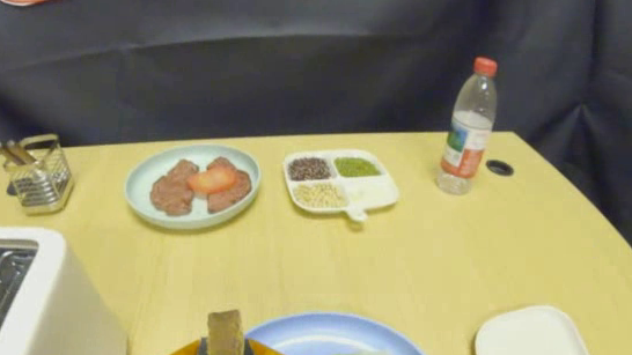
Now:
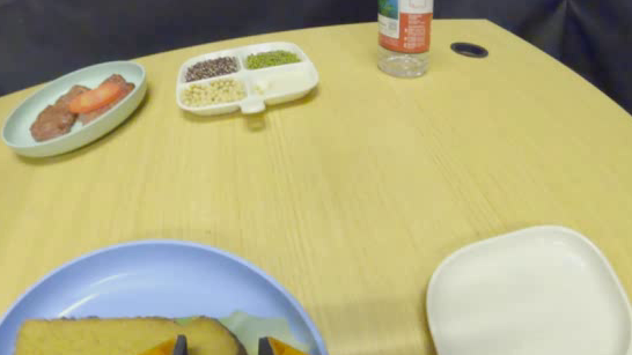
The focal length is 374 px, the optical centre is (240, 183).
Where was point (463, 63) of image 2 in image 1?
[495, 181]
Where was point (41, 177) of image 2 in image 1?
[174, 247]
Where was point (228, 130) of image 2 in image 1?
[334, 228]
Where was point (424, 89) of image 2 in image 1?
[468, 205]
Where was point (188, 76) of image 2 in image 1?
[292, 174]
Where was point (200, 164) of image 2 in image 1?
[321, 255]
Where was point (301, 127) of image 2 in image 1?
[387, 231]
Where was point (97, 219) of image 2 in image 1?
[248, 292]
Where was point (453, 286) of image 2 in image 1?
[487, 342]
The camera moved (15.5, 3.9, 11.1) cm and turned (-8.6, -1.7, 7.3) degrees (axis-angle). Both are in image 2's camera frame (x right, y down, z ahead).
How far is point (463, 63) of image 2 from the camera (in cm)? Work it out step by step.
In image 1: (495, 181)
Lens distortion: too large to triangulate
Depth by eye ≈ 43.1 cm
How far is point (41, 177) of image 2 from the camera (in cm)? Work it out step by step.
In image 1: (174, 247)
Lens distortion: too large to triangulate
Depth by eye ≈ 36.4 cm
